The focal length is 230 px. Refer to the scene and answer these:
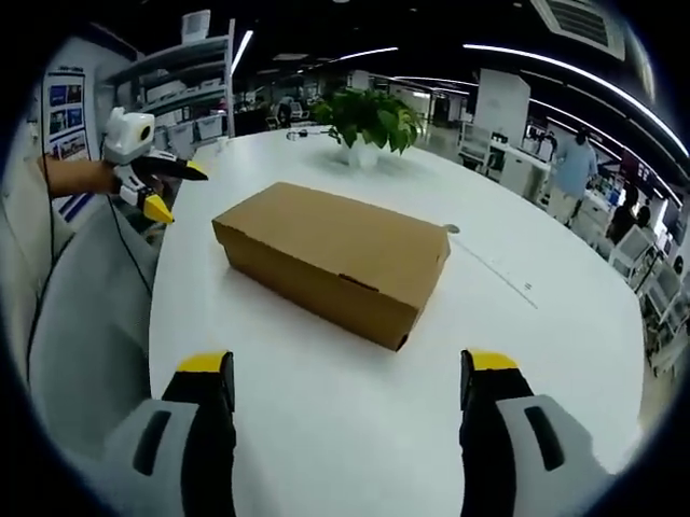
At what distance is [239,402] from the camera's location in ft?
0.603

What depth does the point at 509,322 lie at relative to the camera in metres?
0.269

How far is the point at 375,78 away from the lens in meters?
5.038

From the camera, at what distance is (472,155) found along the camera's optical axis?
264.5 cm

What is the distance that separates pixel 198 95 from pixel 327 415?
258.7 centimetres

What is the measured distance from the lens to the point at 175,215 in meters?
0.484

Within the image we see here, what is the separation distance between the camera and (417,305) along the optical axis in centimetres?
18.5

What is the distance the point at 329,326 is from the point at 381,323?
0.076 m

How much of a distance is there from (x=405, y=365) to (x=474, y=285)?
191 millimetres

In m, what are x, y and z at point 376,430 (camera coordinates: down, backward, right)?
(0.172, -0.172, 0.030)

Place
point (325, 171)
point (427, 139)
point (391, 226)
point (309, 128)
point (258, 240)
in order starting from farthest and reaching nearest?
point (427, 139)
point (309, 128)
point (325, 171)
point (391, 226)
point (258, 240)

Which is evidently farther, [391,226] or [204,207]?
[204,207]

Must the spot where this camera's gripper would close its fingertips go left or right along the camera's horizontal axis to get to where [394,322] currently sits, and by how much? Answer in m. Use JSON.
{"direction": "right", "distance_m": 0.035}

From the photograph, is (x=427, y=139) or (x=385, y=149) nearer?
(x=385, y=149)

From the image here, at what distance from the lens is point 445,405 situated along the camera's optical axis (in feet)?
0.617

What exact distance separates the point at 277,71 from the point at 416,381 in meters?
7.048

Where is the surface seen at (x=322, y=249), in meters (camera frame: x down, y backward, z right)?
(-0.006, -0.243, -0.025)

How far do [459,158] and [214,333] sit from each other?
147.20 inches

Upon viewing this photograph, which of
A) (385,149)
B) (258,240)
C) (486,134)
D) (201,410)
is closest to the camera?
(201,410)

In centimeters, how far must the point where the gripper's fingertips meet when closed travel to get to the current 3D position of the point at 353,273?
9.6

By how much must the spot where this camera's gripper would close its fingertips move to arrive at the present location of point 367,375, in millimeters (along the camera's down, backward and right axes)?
(76, -95, 11)

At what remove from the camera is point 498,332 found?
25.8cm

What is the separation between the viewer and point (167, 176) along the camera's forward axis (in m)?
0.270

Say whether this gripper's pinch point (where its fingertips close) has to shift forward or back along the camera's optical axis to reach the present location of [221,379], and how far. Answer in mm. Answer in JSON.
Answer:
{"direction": "back", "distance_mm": 54}

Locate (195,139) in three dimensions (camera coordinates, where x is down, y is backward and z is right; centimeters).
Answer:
(-120.6, -176.7, -157.1)

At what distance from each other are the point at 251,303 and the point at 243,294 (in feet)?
0.078
